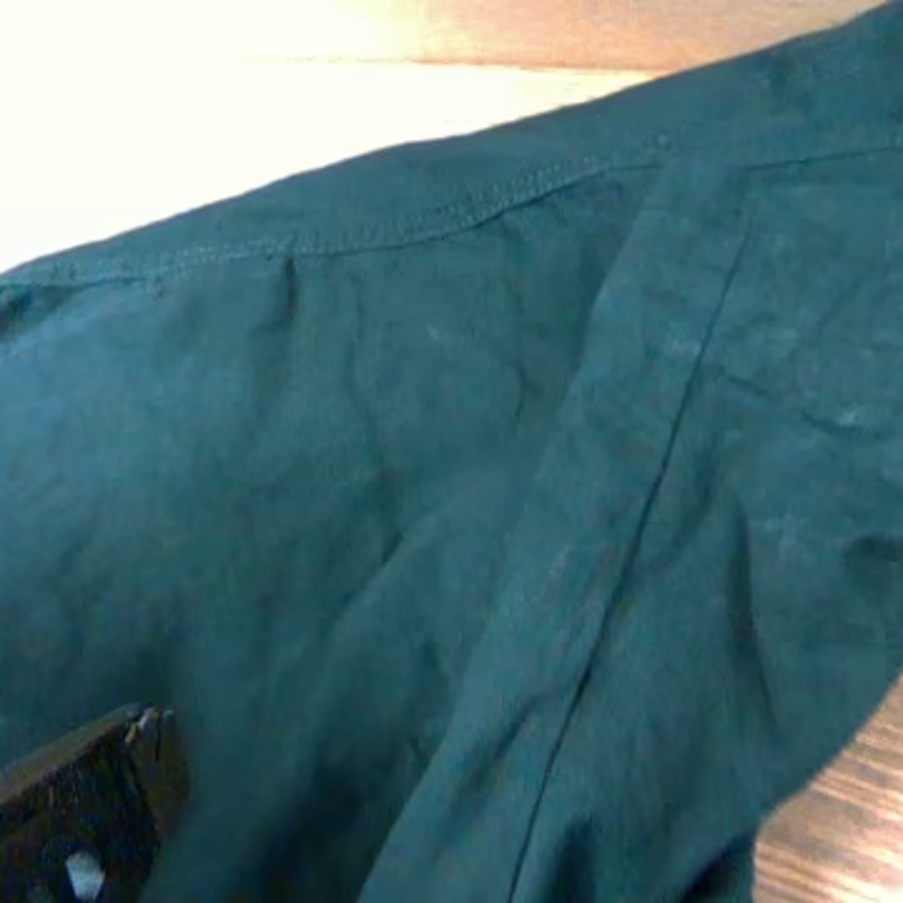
(1) From this vantage point, how far off is the black garment seen at (482, 465), in metres? Just the number.
Solution: 0.230
(2) Exercise: find the lateral displacement from the fingertips to the black garment seen at (482, 465). I need it in metres.
Solution: left by 0.022
